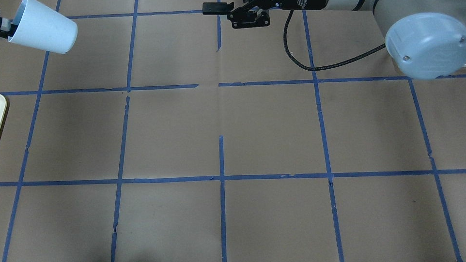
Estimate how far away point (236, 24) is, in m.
0.525
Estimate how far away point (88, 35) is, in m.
0.975
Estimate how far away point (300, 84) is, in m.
0.869
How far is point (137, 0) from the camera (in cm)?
101.1
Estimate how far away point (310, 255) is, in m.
0.709
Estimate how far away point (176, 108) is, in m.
0.864
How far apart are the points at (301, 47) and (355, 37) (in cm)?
15.1
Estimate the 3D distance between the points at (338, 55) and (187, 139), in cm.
46.2
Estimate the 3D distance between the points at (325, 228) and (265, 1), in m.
0.517
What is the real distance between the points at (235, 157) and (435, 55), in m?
0.513
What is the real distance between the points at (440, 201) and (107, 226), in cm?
73.3
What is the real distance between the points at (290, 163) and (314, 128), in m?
0.106
